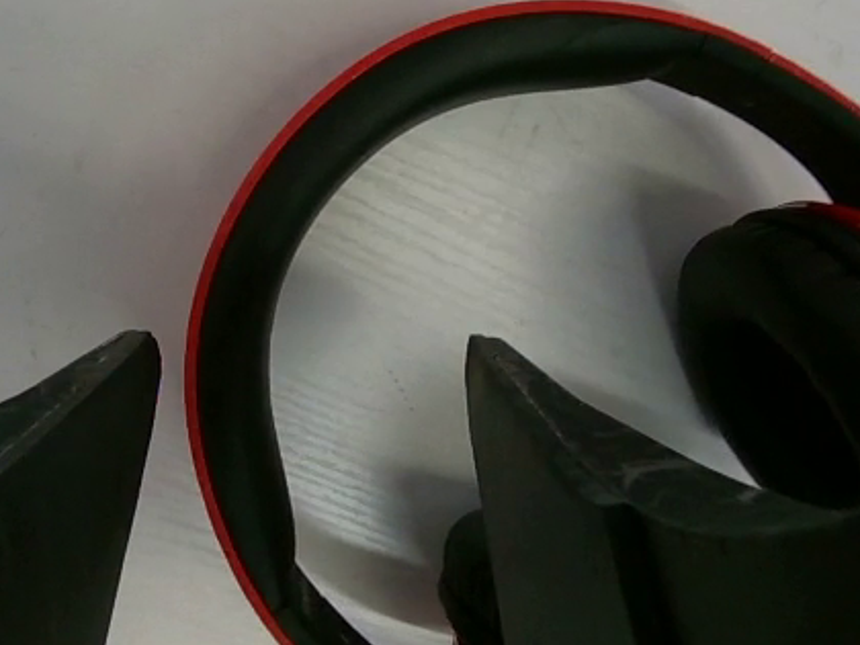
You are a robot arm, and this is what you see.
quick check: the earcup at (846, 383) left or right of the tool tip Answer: right
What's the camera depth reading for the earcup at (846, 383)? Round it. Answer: 16 centimetres
